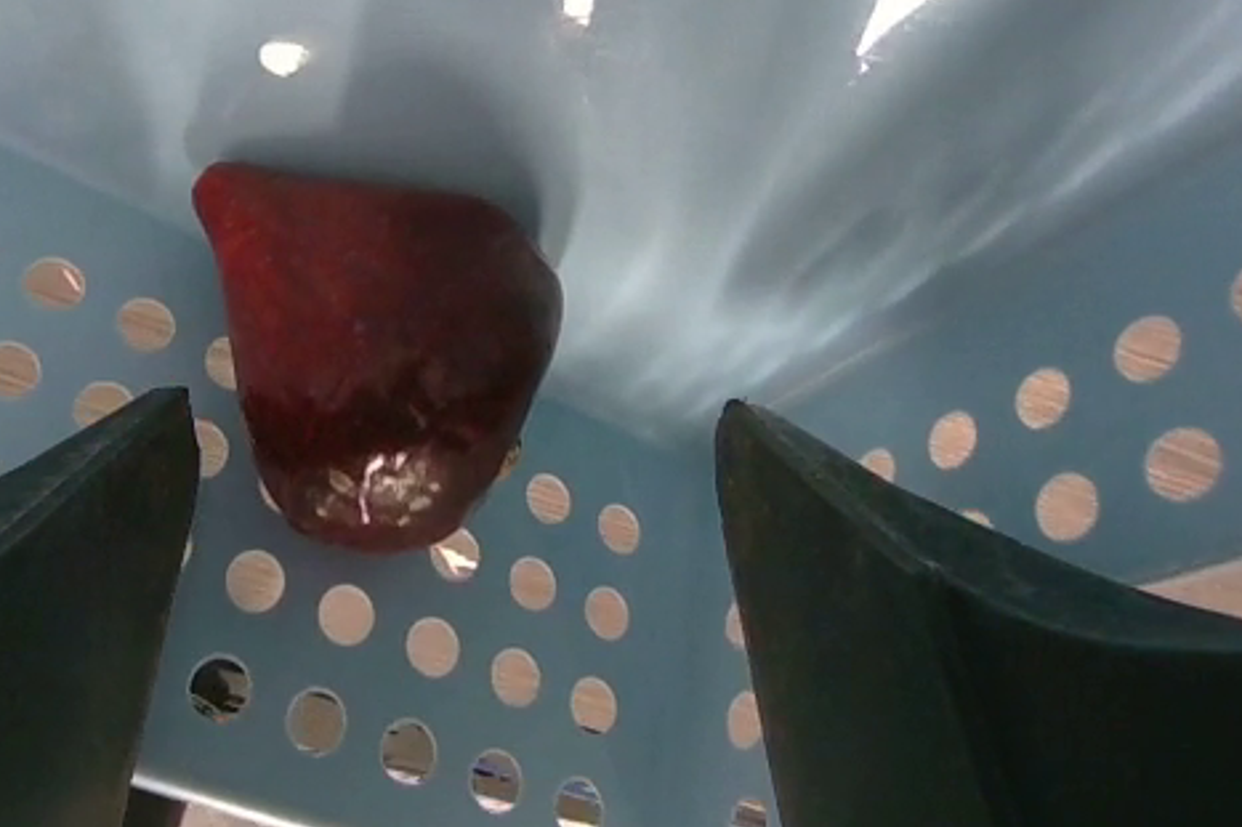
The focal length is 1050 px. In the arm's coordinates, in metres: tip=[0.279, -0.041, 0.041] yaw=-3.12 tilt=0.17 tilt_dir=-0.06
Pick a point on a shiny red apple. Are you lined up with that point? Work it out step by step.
Shiny red apple: at (394, 315)
Spot straight below the gripper: (453, 413)
Gap right in the picture ≈ -0.009 m
Gap up in the picture ≈ 0.018 m
Picture right, in the arm's axes = (cos(yaw), sin(yaw)) = (cos(-3.12), sin(-3.12)) = (-1.000, -0.022)
Picture up, in the arm's axes = (-sin(yaw), cos(yaw)) = (0.022, -1.000)
Move = gap right × picture right + gap up × picture up = -0.009 × (-1.000, -0.022) + 0.018 × (0.022, -1.000) = (0.009, -0.018) m
Goal = tip + move = (0.279, -0.041) + (0.009, -0.018) = (0.288, -0.059) m
Distance to move = √(0.009² + (-0.018)²) = 0.02012 m
Lined up (within 0.02 m)? 0.02012 ≥ 0.02, so no
